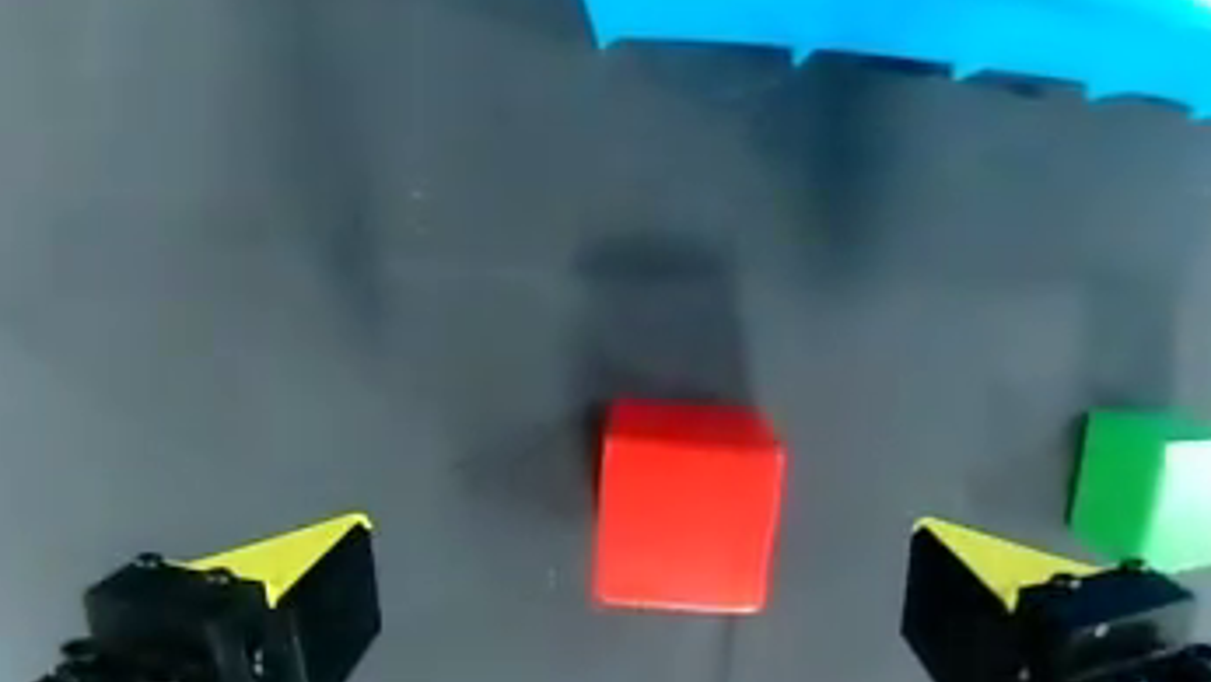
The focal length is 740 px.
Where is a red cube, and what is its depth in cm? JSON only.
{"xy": [687, 473], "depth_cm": 11.3}
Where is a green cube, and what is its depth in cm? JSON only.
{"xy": [1160, 473], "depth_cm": 11.3}
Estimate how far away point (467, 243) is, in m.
0.14
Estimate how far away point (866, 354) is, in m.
0.14
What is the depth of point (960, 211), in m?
0.14
